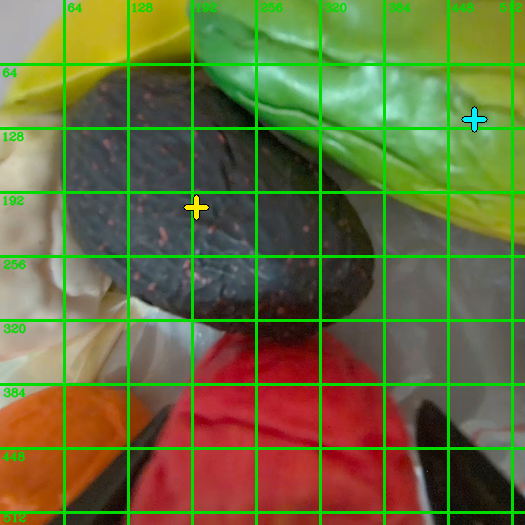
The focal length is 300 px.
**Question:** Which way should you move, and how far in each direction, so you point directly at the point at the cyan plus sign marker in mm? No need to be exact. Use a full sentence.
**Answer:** Relative to where the gripper currently aims, the point at the cyan plus sign marker lies 32 mm right and 83 mm up.

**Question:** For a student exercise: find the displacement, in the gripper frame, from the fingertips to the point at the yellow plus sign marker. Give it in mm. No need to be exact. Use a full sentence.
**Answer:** Reaching the point at the yellow plus sign marker means the fingers travel 21 mm left, 65 mm up and 4 mm forward.

